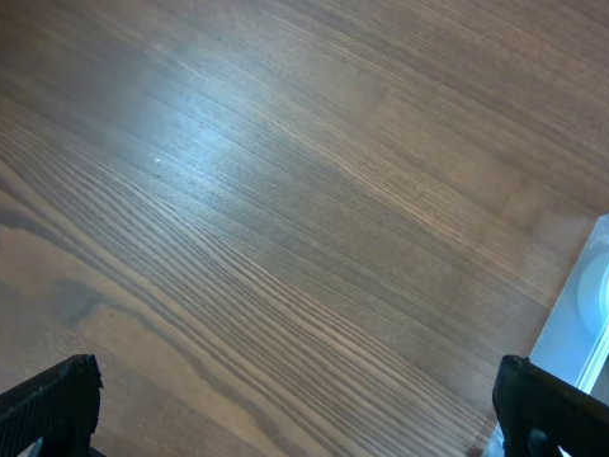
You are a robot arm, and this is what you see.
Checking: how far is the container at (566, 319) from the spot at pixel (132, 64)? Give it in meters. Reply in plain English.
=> It comes to 0.494m.
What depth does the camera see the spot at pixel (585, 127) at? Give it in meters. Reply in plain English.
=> 0.429m.
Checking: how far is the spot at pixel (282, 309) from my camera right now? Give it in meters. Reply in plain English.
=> The spot at pixel (282, 309) sits about 0.406m away.
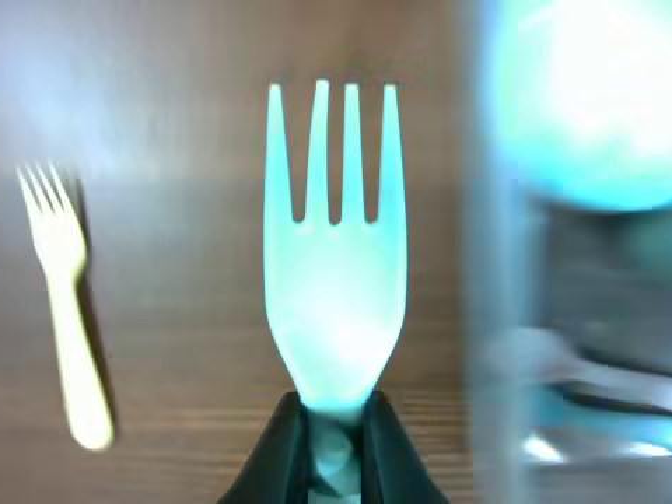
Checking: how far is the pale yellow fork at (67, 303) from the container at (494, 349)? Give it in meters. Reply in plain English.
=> It comes to 0.242m.
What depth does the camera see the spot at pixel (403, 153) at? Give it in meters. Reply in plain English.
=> 0.243m.
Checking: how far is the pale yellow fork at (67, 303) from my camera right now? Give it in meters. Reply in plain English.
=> The pale yellow fork at (67, 303) sits about 0.250m away.
